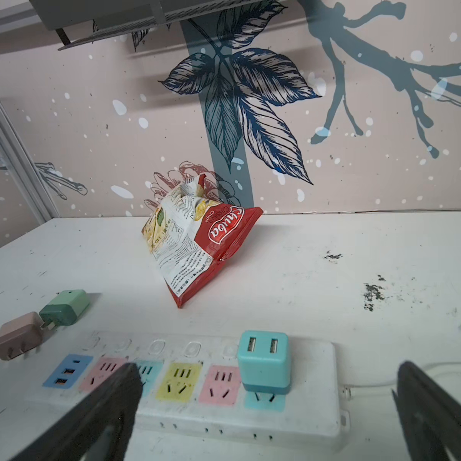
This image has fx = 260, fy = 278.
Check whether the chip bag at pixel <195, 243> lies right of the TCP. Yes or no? no
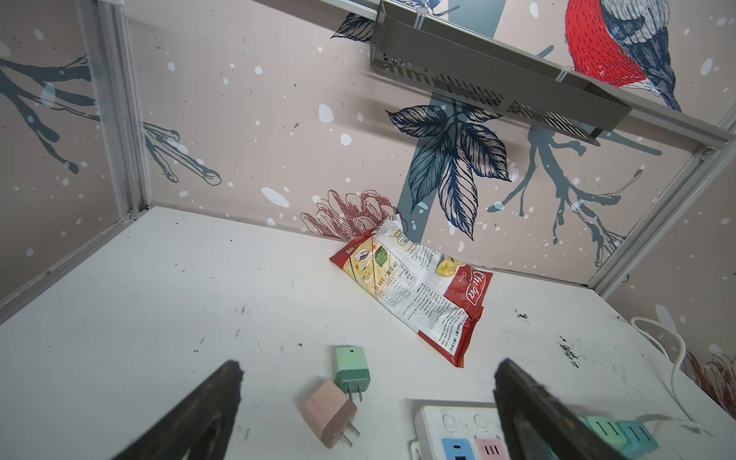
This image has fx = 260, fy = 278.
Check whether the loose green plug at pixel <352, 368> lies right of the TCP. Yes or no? no
